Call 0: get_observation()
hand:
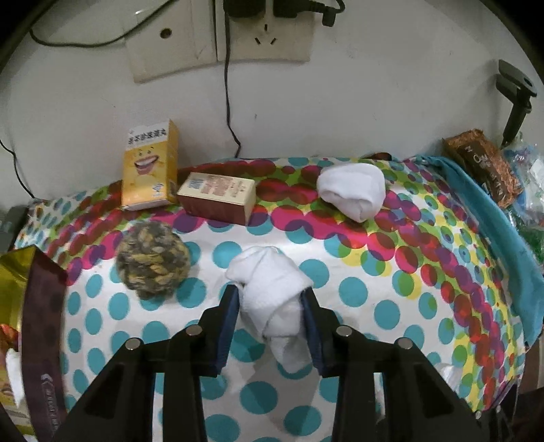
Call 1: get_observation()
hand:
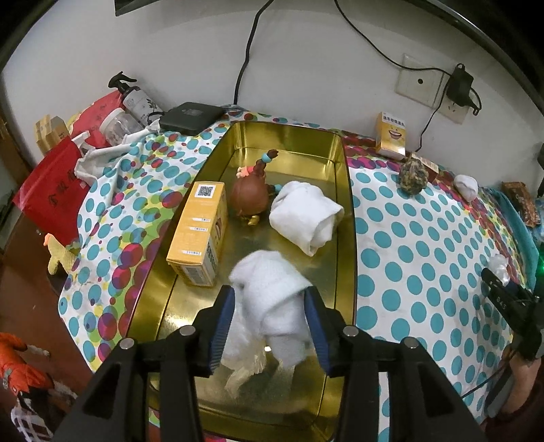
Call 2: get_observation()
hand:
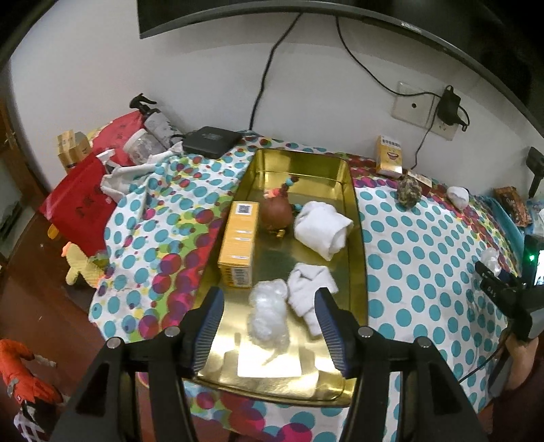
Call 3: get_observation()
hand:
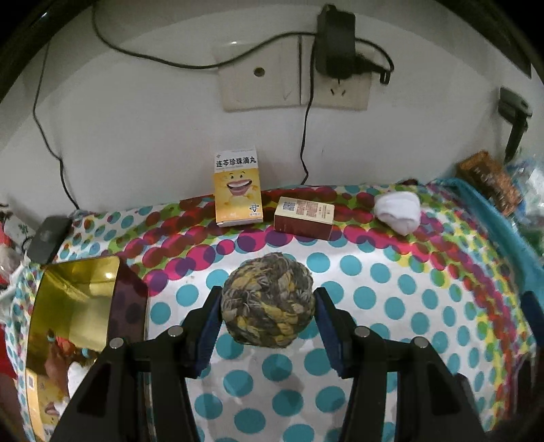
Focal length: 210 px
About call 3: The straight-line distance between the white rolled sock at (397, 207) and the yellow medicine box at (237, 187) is 18.0 cm.
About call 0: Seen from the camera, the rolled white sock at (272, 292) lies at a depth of 10.6 cm.
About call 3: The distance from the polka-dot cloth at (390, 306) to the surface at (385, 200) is 11.9 cm.
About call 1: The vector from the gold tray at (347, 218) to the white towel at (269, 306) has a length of 12.1 cm.
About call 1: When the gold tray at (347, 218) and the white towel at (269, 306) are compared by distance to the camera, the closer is the white towel.
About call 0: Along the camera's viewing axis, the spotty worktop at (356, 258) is 15.9 cm out.
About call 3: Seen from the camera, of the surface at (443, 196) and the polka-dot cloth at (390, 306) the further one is the surface at (443, 196).
